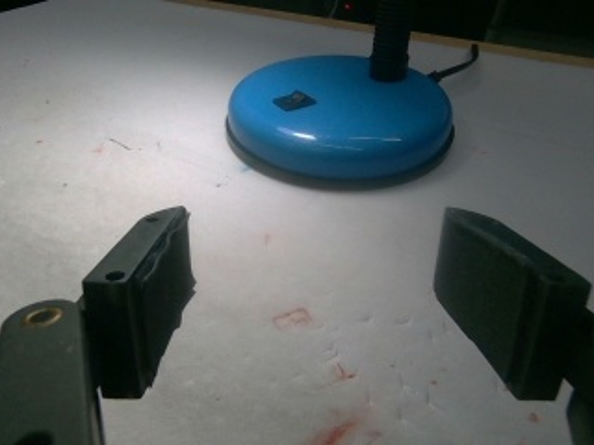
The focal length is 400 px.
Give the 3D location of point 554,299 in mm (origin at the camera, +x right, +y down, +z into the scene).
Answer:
(43, 13, 69)

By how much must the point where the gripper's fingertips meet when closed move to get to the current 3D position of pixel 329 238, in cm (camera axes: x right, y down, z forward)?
(1.0, -0.1, 7.2)

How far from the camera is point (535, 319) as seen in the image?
7.1cm

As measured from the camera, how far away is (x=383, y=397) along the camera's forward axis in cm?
12.8

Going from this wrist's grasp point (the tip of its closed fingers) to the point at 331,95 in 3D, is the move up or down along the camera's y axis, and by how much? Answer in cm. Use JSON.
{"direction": "up", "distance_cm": 8.5}

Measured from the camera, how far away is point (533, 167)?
0.231 meters

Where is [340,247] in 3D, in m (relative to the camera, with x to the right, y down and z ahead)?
(0.019, 0.011, 0.181)

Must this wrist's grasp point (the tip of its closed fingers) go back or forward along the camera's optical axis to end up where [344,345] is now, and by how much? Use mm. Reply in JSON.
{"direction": "forward", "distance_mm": 30}

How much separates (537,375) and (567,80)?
1.119 feet

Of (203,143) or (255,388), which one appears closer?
(255,388)

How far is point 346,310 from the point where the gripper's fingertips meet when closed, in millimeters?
51

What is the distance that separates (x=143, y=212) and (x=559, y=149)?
243 mm

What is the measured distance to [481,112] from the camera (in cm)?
28.5

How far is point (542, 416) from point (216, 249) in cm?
13.2

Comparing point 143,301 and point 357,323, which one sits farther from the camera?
point 357,323

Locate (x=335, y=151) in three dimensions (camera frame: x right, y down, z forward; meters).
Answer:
(0.019, -0.036, 0.204)

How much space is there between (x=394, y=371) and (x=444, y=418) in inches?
0.77

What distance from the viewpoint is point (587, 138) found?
0.257 m

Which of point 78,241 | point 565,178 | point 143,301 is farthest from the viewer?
point 565,178

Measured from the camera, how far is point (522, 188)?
0.709ft

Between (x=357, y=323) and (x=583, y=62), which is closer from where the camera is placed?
(x=357, y=323)

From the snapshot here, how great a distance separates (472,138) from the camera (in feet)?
0.840

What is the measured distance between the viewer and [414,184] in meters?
0.217

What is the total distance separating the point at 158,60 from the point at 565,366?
1.241ft

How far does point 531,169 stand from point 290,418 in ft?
0.633

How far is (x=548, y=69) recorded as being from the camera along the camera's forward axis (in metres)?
0.347

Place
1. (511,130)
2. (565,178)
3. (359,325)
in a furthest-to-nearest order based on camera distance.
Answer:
(511,130) > (565,178) > (359,325)
